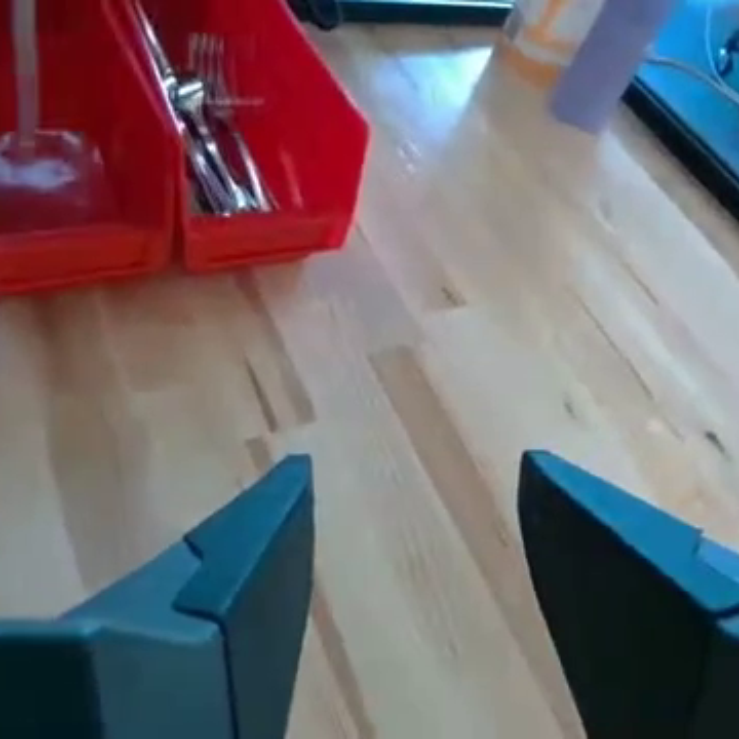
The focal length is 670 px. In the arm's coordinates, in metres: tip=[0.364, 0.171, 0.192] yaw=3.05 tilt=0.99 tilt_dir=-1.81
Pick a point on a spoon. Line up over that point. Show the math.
Spoon: pixel (19, 154)
Going straight down, the gripper lands at: (273, 701)
Gap right in the image ≈ -0.182 m
Gap up in the image ≈ 0.299 m
Image right, in the arm's axes = (cos(yaw), sin(yaw)) = (cos(3.05), sin(3.05)) = (-0.996, 0.091)
Image up, in the arm's axes = (-sin(yaw), cos(yaw)) = (-0.091, -0.996)
Move = gap right × image right + gap up × image up = -0.182 × (-0.996, 0.091) + 0.299 × (-0.091, -0.996) = (0.154, -0.314) m
Goal = tip + move = (0.364, 0.171) + (0.154, -0.314) = (0.518, -0.143) m
Length of the move = √(0.154² + (-0.314)²) = 0.350 m
Lined up already (within 0.02 m)? 0.350 ≥ 0.02, so no
